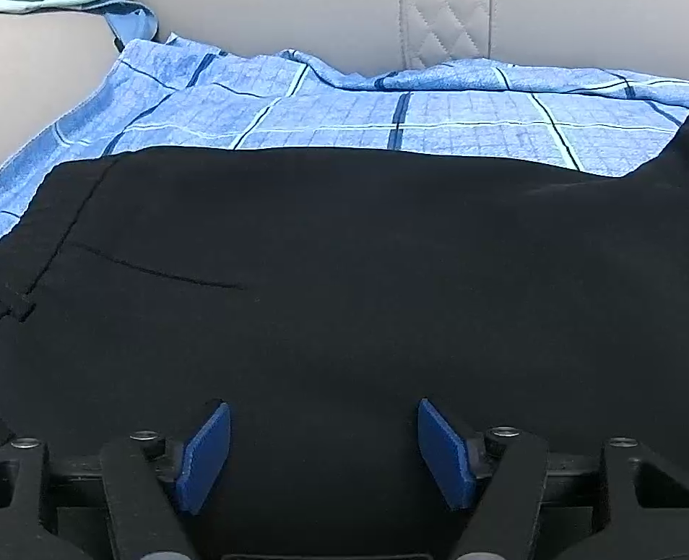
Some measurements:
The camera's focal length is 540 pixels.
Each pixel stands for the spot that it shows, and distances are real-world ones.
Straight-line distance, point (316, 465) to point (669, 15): 0.52 m.
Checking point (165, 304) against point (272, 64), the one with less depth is point (165, 304).
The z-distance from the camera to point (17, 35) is 0.41 m.
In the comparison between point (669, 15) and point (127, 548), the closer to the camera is point (127, 548).
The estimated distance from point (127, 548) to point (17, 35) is 0.52 m.
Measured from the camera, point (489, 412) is 0.16 m away.
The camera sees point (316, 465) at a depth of 0.15 m.
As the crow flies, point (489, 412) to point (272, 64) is 0.42 m.
